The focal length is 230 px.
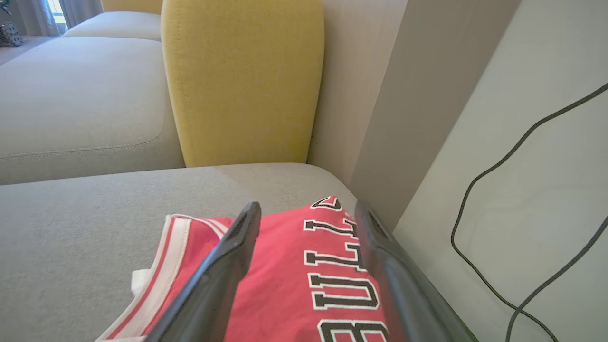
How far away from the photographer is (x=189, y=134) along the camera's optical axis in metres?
0.487

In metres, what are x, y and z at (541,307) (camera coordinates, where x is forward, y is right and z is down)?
(0.416, 0.447, 0.222)

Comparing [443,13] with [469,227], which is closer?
[443,13]

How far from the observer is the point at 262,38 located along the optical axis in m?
0.407

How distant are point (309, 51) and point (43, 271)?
19.82 inches

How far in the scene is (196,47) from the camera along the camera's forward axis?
15.15 inches

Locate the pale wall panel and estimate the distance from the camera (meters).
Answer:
[538, 168], 0.394 meters

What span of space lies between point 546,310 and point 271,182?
0.561 m

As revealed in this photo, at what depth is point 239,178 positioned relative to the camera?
0.400m

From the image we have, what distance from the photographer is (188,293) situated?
2.52 inches

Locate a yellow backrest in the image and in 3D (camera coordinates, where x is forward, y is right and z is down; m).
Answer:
[242, 81], at (0.438, -0.116, -0.204)

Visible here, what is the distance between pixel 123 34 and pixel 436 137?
166.2 cm

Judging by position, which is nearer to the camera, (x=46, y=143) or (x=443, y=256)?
(x=46, y=143)

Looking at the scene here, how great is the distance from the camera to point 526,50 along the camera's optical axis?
15.12 inches

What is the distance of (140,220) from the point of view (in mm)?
287

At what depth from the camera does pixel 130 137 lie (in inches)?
19.87

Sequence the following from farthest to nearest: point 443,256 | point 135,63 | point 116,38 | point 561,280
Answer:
point 116,38 > point 135,63 > point 443,256 > point 561,280

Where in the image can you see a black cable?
(475,180)

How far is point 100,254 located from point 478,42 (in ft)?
2.097

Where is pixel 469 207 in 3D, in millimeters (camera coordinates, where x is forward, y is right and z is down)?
(525, 376, 40)
